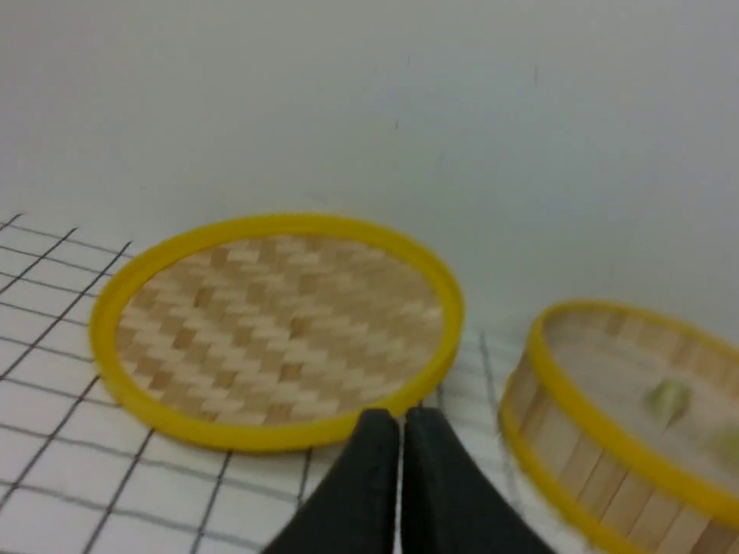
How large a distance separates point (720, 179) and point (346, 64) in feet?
1.12

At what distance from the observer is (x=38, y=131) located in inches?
23.46

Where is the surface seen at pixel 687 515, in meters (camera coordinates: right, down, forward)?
(0.191, 0.143, 0.413)

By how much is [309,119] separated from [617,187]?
0.28 meters

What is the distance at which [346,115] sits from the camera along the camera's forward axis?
587mm

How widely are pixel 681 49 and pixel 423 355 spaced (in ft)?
1.10

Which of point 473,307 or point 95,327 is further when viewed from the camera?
point 473,307

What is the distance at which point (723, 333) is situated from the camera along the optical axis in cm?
66.7

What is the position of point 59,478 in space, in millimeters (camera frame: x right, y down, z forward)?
(-160, 104, 365)

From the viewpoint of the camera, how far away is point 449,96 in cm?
58.0

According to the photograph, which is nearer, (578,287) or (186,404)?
(186,404)

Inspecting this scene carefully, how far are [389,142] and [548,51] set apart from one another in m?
0.15

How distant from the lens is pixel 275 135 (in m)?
0.59

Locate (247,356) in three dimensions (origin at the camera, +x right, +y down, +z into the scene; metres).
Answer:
(-0.086, 0.056, 0.492)

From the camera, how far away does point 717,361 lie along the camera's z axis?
2.019ft

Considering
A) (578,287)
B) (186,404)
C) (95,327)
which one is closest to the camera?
(186,404)

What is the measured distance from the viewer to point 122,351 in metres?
0.47

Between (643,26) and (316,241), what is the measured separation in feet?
1.04

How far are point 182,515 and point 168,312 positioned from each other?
188 mm

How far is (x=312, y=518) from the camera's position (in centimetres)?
8.0

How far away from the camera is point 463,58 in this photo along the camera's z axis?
0.57 metres

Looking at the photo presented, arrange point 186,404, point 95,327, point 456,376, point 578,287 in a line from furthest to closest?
1. point 578,287
2. point 456,376
3. point 95,327
4. point 186,404

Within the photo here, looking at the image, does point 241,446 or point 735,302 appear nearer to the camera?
point 241,446
